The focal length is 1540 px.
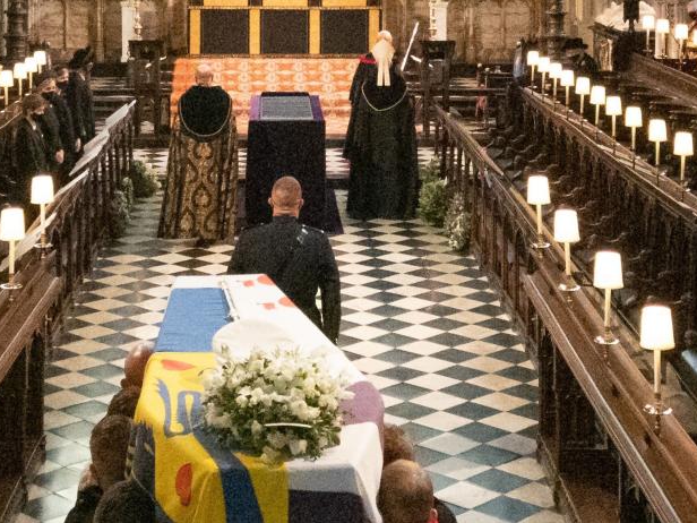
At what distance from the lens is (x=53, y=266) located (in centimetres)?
982

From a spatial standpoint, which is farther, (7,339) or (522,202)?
(522,202)

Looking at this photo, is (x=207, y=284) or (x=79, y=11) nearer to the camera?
(x=207, y=284)

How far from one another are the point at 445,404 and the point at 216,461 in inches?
217

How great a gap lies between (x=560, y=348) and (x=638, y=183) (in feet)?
10.00

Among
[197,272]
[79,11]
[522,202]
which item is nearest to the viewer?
[522,202]

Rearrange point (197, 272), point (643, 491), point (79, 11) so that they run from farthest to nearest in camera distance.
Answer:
point (79, 11), point (197, 272), point (643, 491)

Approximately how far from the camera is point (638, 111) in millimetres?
12146

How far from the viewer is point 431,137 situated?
22.4 m

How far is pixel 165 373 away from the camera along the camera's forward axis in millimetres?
5203

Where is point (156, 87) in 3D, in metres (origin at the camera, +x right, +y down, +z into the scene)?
(-2.78, -2.51, 22.18)

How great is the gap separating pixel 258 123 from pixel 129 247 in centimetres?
174

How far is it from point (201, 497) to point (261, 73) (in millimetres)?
20323

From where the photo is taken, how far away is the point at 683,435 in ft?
19.6

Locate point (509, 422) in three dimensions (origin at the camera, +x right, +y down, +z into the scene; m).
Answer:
(1.00, 1.00, 9.64)

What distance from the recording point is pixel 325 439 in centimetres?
457

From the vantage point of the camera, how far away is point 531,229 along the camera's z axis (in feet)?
34.7

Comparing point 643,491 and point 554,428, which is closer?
point 643,491

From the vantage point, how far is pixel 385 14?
2705 cm

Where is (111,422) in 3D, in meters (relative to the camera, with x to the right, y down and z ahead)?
(-0.81, 0.55, 5.23)

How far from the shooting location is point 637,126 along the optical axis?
1257cm

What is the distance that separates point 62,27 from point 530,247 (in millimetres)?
18364

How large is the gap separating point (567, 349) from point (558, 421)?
879 mm
